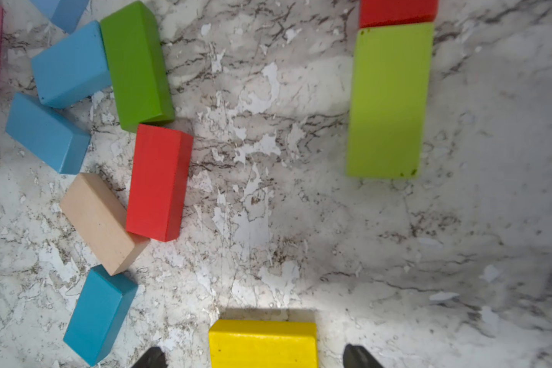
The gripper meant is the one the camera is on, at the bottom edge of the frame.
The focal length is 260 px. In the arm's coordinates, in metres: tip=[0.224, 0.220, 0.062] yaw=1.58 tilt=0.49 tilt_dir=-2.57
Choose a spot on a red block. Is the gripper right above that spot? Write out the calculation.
Red block: at (161, 163)
Spot straight below the gripper: (277, 304)
Error right in the picture ≈ -0.064 m
Error up in the picture ≈ 0.076 m
Picture right, in the arm's axes = (cos(yaw), sin(yaw)) = (cos(1.58), sin(1.58)) = (-0.009, 1.000)
Picture up, in the arm's axes = (-sin(yaw), cos(yaw)) = (-1.000, -0.009)
Move = error right · picture right + error up · picture up = -0.064 · (-0.009, 1.000) + 0.076 · (-1.000, -0.009) = (-0.075, -0.065) m
Goal = tip + move = (0.224, 0.220) + (-0.075, -0.065) = (0.149, 0.155) m
Length of the move = √((-0.075)² + (-0.065)²) = 0.099 m
Lined up (within 0.02 m)? 0.099 ≥ 0.02, so no
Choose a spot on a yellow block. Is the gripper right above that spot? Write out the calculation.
Yellow block: at (263, 353)
Spot straight below the gripper: (277, 304)
Error right in the picture ≈ -0.004 m
Error up in the picture ≈ -0.022 m
Picture right, in the arm's axes = (cos(yaw), sin(yaw)) = (cos(1.58), sin(1.58)) = (-0.009, 1.000)
Picture up, in the arm's axes = (-sin(yaw), cos(yaw)) = (-1.000, -0.009)
Move = error right · picture right + error up · picture up = -0.004 · (-0.009, 1.000) + (-0.022) · (-1.000, -0.009) = (0.022, -0.004) m
Goal = tip + move = (0.224, 0.220) + (0.022, -0.004) = (0.246, 0.216) m
Length of the move = √(0.022² + (-0.004)²) = 0.022 m
Lined up (within 0.02 m)? 0.022 ≥ 0.02, so no
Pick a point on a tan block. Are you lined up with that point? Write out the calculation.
Tan block: at (92, 207)
Spot straight below the gripper: (277, 304)
Error right in the picture ≈ -0.117 m
Error up in the picture ≈ 0.051 m
Picture right, in the arm's axes = (cos(yaw), sin(yaw)) = (cos(1.58), sin(1.58)) = (-0.009, 1.000)
Picture up, in the arm's axes = (-sin(yaw), cos(yaw)) = (-1.000, -0.009)
Move = error right · picture right + error up · picture up = -0.117 · (-0.009, 1.000) + 0.051 · (-1.000, -0.009) = (-0.050, -0.117) m
Goal = tip + move = (0.224, 0.220) + (-0.050, -0.117) = (0.174, 0.103) m
Length of the move = √((-0.050)² + (-0.117)²) = 0.127 m
Lined up (within 0.02 m)? 0.127 ≥ 0.02, so no
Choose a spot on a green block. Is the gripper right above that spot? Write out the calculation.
Green block: at (393, 50)
Spot straight below the gripper: (277, 304)
Error right in the picture ≈ 0.053 m
Error up in the picture ≈ 0.117 m
Picture right, in the arm's axes = (cos(yaw), sin(yaw)) = (cos(1.58), sin(1.58)) = (-0.009, 1.000)
Picture up, in the arm's axes = (-sin(yaw), cos(yaw)) = (-1.000, -0.009)
Move = error right · picture right + error up · picture up = 0.053 · (-0.009, 1.000) + 0.117 · (-1.000, -0.009) = (-0.117, 0.052) m
Goal = tip + move = (0.224, 0.220) + (-0.117, 0.052) = (0.107, 0.272) m
Length of the move = √((-0.117)² + 0.052²) = 0.128 m
Lined up (within 0.02 m)? 0.128 ≥ 0.02, so no
